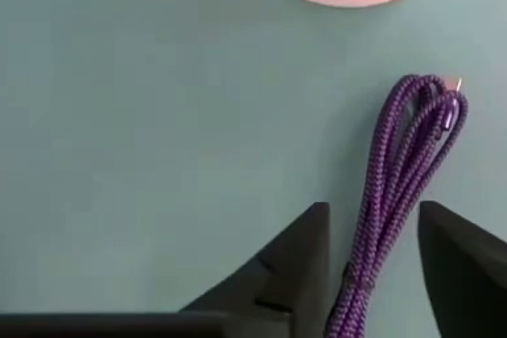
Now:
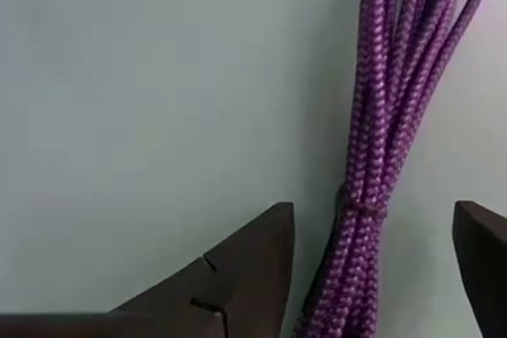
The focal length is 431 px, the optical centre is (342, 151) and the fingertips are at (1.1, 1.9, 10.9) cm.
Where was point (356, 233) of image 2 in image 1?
[353, 299]
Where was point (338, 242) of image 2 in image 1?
[342, 302]
